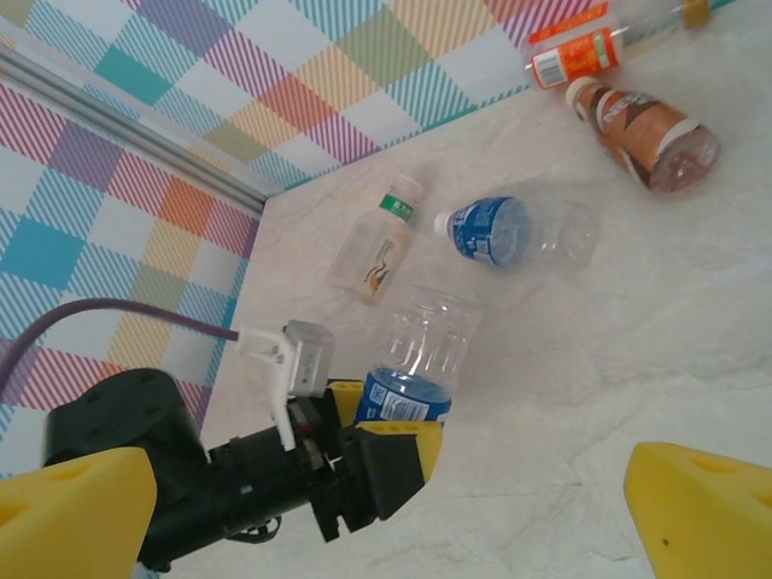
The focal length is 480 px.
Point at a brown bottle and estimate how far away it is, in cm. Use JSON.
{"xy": [660, 145], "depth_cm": 34.6}
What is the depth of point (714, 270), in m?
0.35
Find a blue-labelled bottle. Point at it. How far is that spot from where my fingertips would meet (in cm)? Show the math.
Where the fingertips would meet: pixel (387, 469), depth ~ 9.3 cm
Blue-labelled bottle: pixel (502, 232), depth ~ 44.2 cm
Ahead = object depth - fingertip depth = 44.2 - 9.3 = 34.9 cm
Right of the fingertips ~ 11.2 cm
Down from the fingertips ~ -9.0 cm
Distance = sqrt(ahead**2 + right**2 + down**2) = sqrt(34.9**2 + 11.2**2 + (-9.0)**2) = 37.7 cm
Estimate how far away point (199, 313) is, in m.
0.87
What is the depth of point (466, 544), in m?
0.41
